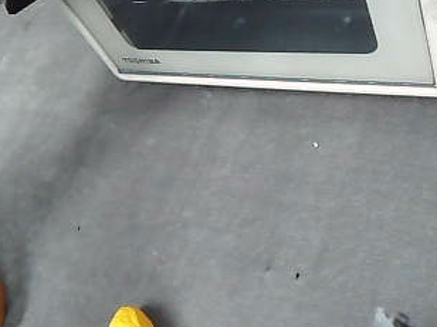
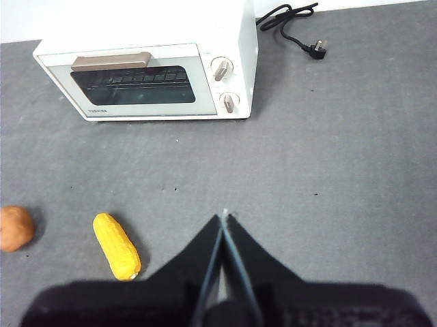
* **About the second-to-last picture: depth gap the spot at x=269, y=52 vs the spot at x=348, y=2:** 0.080m
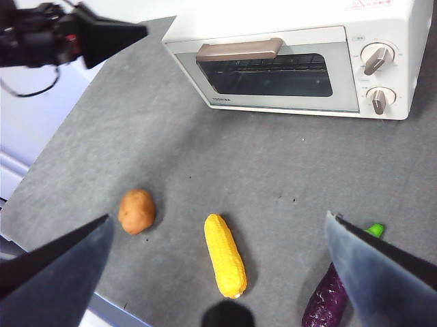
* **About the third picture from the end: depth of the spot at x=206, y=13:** 0.510m
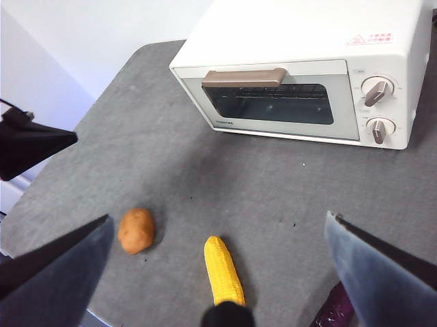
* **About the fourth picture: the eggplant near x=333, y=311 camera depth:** 0.373m
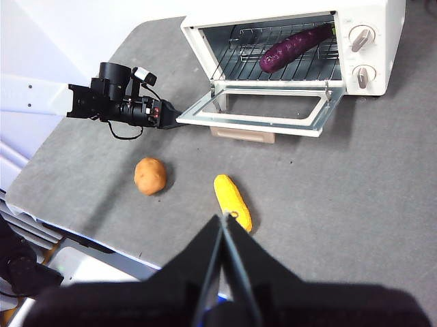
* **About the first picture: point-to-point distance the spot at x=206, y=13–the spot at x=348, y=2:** 0.121m
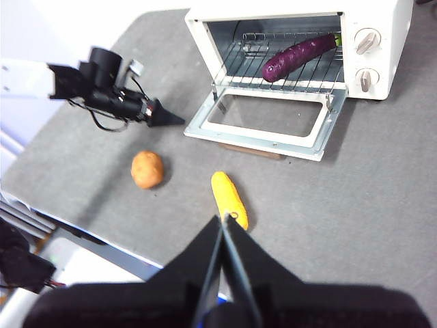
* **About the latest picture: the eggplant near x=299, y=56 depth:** 0.552m
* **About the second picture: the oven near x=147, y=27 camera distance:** 0.506m
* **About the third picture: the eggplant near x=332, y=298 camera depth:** 0.364m
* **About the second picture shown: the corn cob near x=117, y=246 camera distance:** 0.477m
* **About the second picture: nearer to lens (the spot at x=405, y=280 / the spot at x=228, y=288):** The spot at x=228, y=288
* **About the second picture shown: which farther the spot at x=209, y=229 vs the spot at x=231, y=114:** The spot at x=231, y=114
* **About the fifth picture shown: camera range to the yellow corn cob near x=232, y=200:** 0.527m
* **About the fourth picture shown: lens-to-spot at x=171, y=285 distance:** 0.514m
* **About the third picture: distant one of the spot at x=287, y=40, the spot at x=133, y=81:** The spot at x=133, y=81
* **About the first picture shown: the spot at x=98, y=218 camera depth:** 0.575m
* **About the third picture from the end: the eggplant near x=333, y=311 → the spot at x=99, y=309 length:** 0.400m
